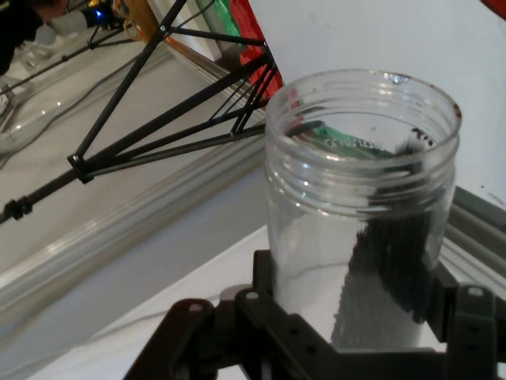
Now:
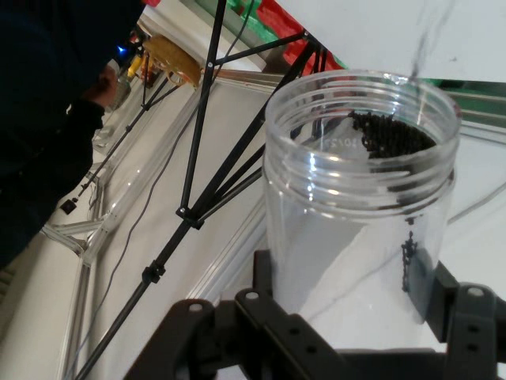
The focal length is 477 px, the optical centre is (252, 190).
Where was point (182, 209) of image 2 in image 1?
[75, 156]
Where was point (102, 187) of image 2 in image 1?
[13, 105]
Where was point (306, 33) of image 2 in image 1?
[265, 44]
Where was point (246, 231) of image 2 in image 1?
[135, 205]
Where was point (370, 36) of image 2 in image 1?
[315, 69]
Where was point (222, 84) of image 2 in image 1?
[176, 58]
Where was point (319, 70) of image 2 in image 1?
[265, 81]
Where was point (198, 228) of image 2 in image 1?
[84, 182]
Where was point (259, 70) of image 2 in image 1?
[212, 58]
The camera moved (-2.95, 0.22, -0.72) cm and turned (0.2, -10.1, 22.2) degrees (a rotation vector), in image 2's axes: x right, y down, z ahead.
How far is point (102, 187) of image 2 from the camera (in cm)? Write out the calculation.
Same point in image 1: (13, 105)
Lens distortion: small
Corrected for the turn = (13, 105) rotated by (-0.2, 10.1, -22.2) degrees = (96, 187)
Parallax in x = 96 − 102 = -6 px, too small to triangulate
Estimated depth ≈ 403.0 cm
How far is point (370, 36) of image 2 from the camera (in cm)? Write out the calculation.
Same point in image 1: (315, 69)
Lens distortion: small
Corrected for the turn = (315, 69) rotated by (-0.2, 10.1, -22.2) degrees = (349, 35)
Parallax in x = 349 − 370 = -21 px
Pixels from centre = 349 − 252 = 97 px
Depth = (focal length × move right − pixels from centre × move ahead) ÷ parallax = (477 × (-2.95) − 97 × (-0.72)) ÷ (-21) = (-1407.15 − (-69.84)) ÷ (-21) = -1337.31 ÷ (-21) = 63.7 cm
